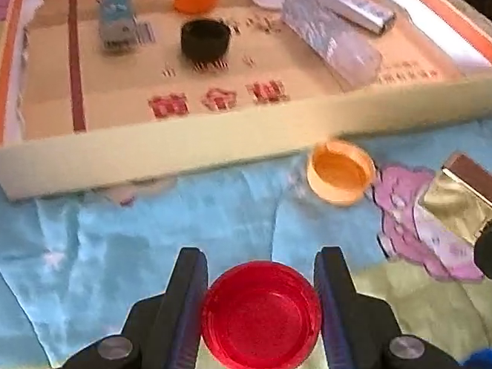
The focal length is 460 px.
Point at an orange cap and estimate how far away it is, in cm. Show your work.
Position in the image: (340, 172)
Opposite edges: (306, 162), (372, 184)
Apparent span = √((372 - 306)² + (184 - 162)²) = 70 px
Actual span ≈ 3.2 cm
Distance = focal length × actual span / apparent span = 460 × 3.2 / 70 = 21.0 cm
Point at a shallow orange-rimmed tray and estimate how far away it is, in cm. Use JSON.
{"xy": [239, 156], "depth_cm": 20.9}
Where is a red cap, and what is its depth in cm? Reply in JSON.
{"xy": [263, 321], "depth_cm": 10.7}
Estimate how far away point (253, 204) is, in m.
0.197
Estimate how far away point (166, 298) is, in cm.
9.6
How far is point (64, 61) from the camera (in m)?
0.246
